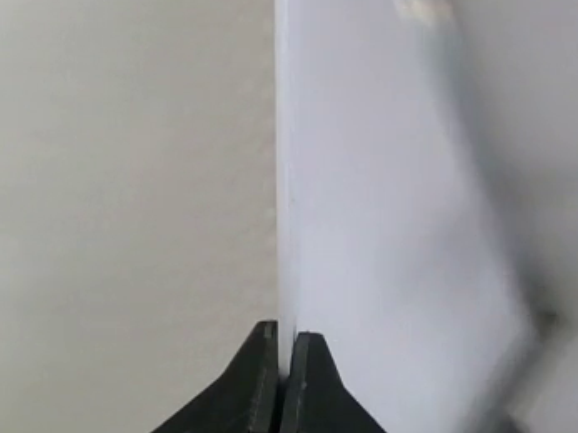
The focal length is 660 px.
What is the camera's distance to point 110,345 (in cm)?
21.0

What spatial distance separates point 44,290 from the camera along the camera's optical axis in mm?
212

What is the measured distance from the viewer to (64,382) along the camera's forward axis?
8.27 inches

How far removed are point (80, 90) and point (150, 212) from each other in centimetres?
4.1

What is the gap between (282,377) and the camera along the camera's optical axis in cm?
11.0

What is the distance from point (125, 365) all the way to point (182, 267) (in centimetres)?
3.7

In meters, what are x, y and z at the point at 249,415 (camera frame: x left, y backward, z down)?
(0.006, -0.091, 0.028)

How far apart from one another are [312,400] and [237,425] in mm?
14

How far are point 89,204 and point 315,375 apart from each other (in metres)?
0.124

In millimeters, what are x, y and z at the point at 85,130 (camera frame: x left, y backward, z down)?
(61, -203, -26)

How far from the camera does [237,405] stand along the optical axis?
9.5cm

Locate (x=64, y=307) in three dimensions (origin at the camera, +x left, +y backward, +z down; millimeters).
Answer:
(72, -211, 29)

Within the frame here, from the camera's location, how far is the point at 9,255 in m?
0.212

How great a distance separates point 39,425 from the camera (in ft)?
0.690

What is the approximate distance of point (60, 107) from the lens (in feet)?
0.662

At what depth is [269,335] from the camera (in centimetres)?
13.5
